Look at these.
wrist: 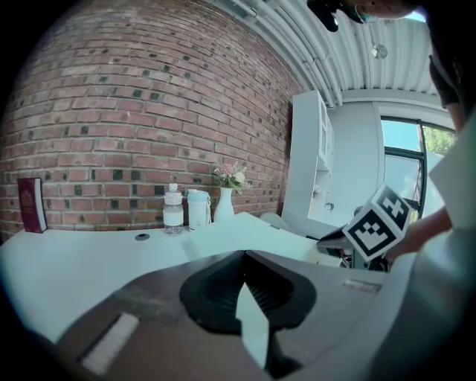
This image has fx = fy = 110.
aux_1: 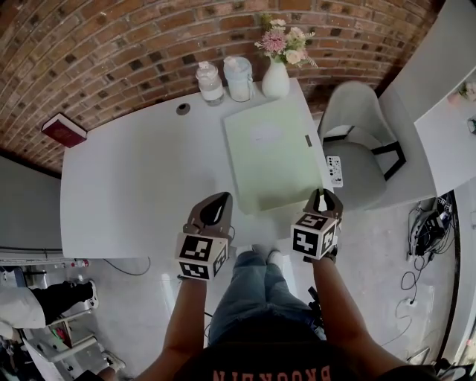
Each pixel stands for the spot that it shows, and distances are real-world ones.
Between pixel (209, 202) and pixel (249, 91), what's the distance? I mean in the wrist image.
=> Measured in 3D, the distance from pixel (209, 202) to pixel (249, 91) is 30.4 inches.
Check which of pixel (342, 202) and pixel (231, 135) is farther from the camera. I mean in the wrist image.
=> Comparing pixel (342, 202) with pixel (231, 135), the object at greater depth is pixel (342, 202).
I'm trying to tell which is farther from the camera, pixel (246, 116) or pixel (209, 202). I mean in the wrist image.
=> Seen from the camera, of pixel (246, 116) and pixel (209, 202) the further one is pixel (246, 116).
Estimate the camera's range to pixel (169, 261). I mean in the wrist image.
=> The z-distance from the camera to pixel (169, 261) is 10.4 inches.
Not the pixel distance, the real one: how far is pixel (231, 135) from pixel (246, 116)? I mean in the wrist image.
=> The distance separating pixel (231, 135) and pixel (246, 116) is roughly 7.5 inches.
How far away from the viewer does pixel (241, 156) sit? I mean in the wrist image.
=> Along the camera's viewing axis, pixel (241, 156) is 26.4 inches out.
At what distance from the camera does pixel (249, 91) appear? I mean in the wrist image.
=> The distance between the lens and pixel (249, 91) is 23.8 inches.
